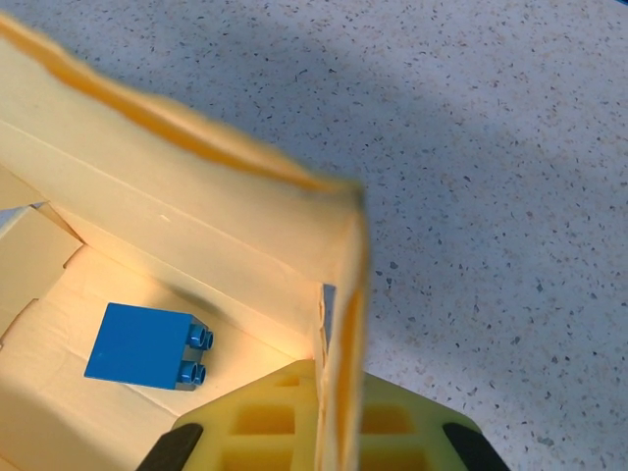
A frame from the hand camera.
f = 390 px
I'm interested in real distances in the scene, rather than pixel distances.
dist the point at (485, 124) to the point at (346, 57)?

9.9 centimetres.

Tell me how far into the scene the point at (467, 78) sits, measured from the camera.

24.7 centimetres.

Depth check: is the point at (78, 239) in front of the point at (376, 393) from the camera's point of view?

No.

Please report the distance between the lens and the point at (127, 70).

25.1 centimetres.

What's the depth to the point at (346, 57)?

25.3 centimetres.

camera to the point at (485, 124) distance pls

23.6 centimetres.

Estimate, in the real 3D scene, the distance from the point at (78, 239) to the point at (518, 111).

26.6 centimetres.

